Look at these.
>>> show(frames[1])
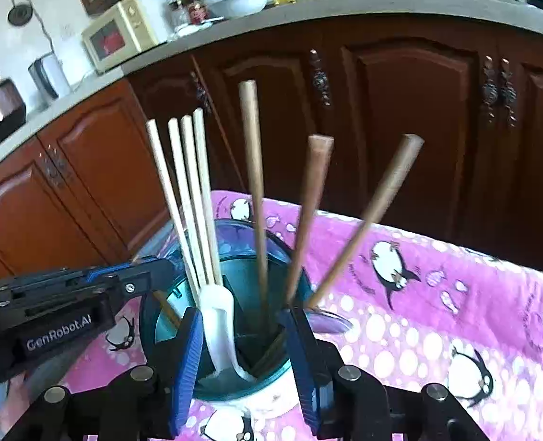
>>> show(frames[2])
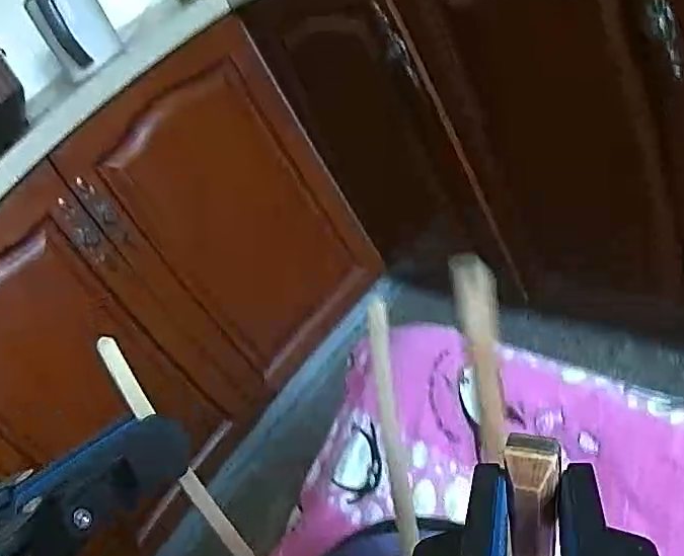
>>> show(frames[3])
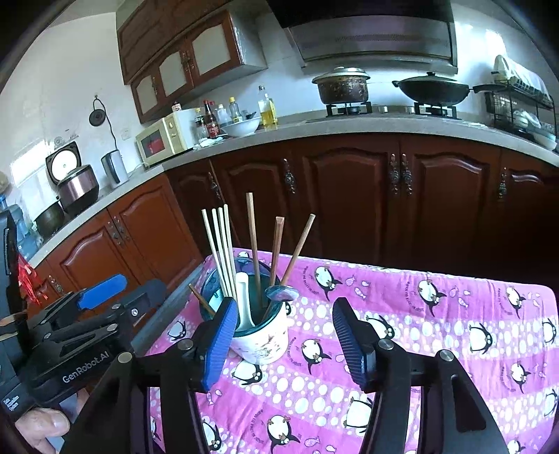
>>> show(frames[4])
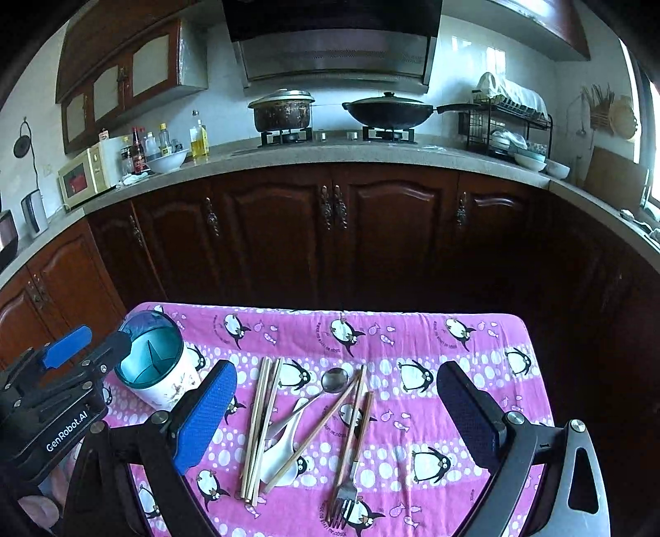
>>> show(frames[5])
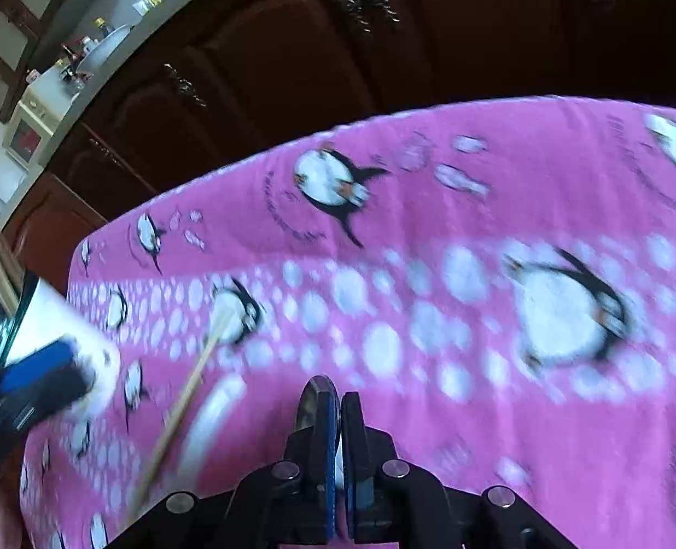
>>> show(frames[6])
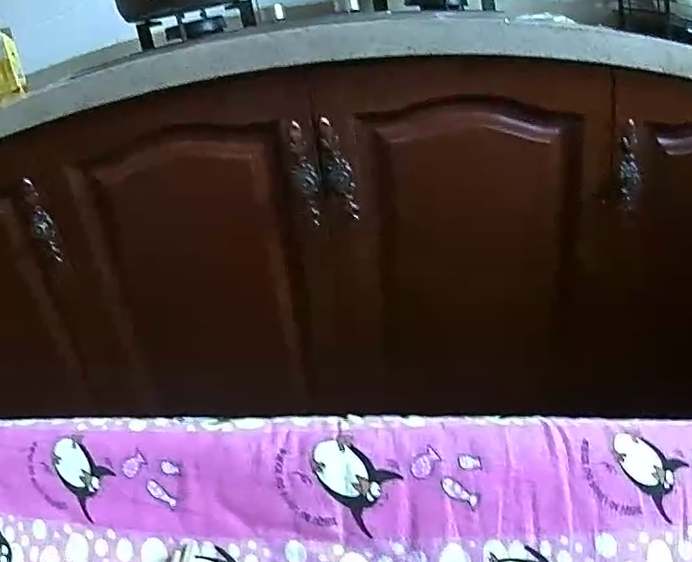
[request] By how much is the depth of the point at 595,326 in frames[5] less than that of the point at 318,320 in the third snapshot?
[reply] 0.256 m
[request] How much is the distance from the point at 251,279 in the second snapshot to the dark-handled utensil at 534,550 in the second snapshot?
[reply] 1.122 m
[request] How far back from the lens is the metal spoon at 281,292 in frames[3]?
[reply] 0.247 m
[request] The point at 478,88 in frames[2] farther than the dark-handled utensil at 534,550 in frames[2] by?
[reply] 0.698 m
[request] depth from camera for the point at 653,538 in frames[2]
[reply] 0.249 m
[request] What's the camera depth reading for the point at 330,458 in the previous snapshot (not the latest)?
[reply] 0.081 m
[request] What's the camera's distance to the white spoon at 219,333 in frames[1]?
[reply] 0.128 m
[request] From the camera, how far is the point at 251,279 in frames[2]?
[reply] 1.211 m
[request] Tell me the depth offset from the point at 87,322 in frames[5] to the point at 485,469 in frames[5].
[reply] -0.147 m
